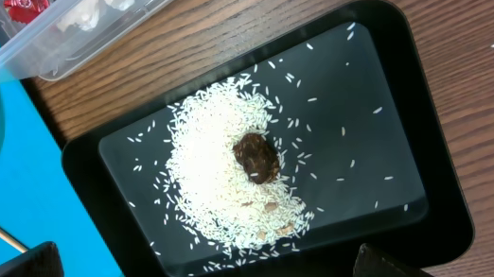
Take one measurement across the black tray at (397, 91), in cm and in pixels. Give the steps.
Actual span ≈ 27.1 cm
Edge pixels: (98, 229), (438, 119)
Span in pixels = √((438 − 98)² + (229 − 119)²) = 357 px
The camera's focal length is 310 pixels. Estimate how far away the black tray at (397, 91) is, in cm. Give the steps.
Distance from the camera = focal length × actual span ÷ span in pixels = 310 × 27.1 ÷ 357 = 23.5 cm
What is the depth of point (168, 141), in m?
0.271
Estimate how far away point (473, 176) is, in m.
0.224
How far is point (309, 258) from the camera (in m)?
0.267
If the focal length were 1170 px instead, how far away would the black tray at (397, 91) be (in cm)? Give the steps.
Distance from the camera = focal length × actual span ÷ span in pixels = 1170 × 27.1 ÷ 357 = 88.8 cm
